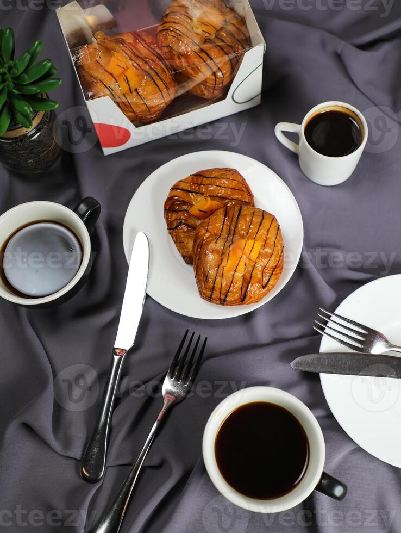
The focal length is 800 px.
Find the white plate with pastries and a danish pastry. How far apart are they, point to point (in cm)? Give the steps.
White plate with pastries: at (173, 264), depth: about 73.2 cm
Danish pastry: at (238, 255), depth: about 68.1 cm
Gap across the image: about 5.7 cm
Depth gap = 73.2 - 68.1 = 5.1 cm
Distance = sqrt(gap across the image^2 + depth gap^2) = sqrt(5.7^2 + 5.1^2) = 7.6 cm
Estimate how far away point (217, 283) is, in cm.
68.1
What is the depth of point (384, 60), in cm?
79.4
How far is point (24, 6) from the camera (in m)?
0.806
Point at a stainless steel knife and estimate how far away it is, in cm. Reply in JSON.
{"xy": [119, 353], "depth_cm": 71.9}
